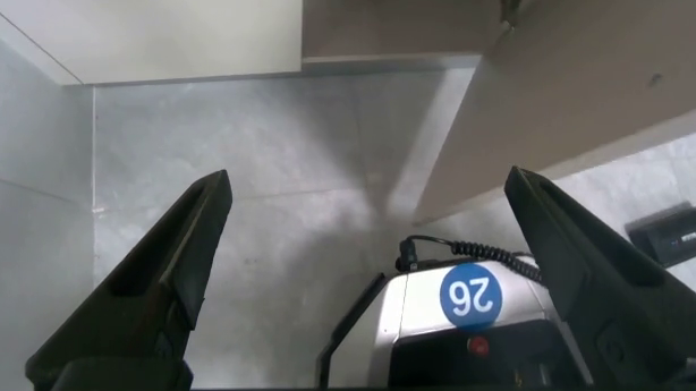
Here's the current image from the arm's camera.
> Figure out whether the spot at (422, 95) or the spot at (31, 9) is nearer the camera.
spot at (31, 9)
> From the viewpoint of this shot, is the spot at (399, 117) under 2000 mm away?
yes
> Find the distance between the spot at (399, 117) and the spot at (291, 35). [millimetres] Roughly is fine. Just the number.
341
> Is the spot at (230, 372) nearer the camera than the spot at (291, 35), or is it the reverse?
spot at (291, 35)
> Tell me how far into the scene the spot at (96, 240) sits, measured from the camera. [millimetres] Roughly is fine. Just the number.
719
